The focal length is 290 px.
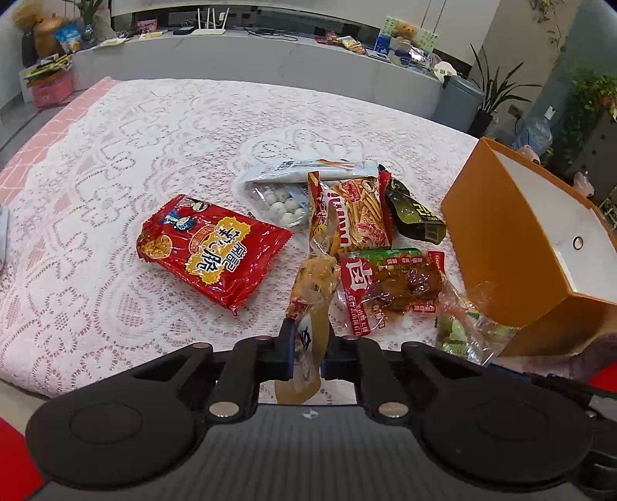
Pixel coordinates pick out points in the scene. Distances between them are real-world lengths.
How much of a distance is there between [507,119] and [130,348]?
2.788m

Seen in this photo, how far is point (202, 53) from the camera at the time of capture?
127.7 centimetres

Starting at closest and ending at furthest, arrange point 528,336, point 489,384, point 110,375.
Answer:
point 489,384 < point 110,375 < point 528,336

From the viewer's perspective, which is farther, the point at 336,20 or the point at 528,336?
the point at 336,20

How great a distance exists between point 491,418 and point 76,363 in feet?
0.829

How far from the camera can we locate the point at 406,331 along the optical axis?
238mm

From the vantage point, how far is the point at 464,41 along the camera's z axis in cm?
138.0

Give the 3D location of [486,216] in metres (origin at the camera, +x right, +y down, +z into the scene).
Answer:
(0.186, -0.045, 0.261)

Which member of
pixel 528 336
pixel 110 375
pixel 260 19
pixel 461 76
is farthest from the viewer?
pixel 461 76

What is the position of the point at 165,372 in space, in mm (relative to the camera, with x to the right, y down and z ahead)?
(-44, 34, 75)

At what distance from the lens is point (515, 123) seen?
1863 mm

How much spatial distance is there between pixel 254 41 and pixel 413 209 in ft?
5.275

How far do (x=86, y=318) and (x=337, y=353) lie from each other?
0.212 meters

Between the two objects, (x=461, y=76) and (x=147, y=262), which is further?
(x=461, y=76)

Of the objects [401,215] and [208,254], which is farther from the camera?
[401,215]

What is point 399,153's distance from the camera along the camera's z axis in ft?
1.403

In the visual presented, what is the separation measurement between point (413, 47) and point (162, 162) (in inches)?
74.78

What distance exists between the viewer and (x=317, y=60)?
1385 mm

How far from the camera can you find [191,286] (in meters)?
0.201

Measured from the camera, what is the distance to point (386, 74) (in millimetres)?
1444

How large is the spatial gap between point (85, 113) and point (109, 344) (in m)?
0.467

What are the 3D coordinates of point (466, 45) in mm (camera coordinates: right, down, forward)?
(1110, -1520, 1402)

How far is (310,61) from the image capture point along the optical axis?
4.539ft
